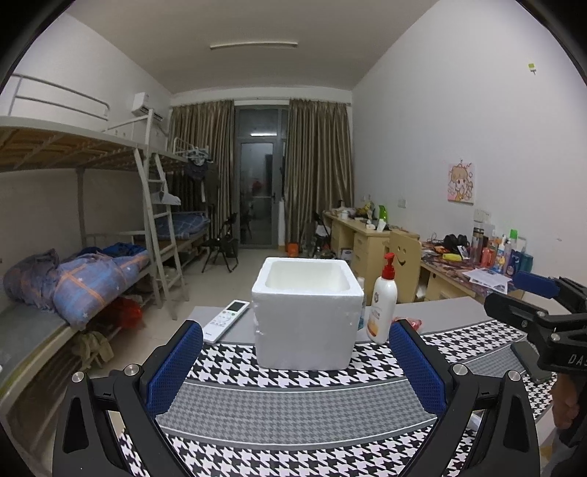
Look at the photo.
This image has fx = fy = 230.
Prompt: Does the white foam box located at (306,302) measure over 0.08 m across? (Y/N)
Response: Y

Prompt: What depth direction, closer to the camera or farther from it, takes the white remote to the white foam box located at (306,302)?
Response: Closer

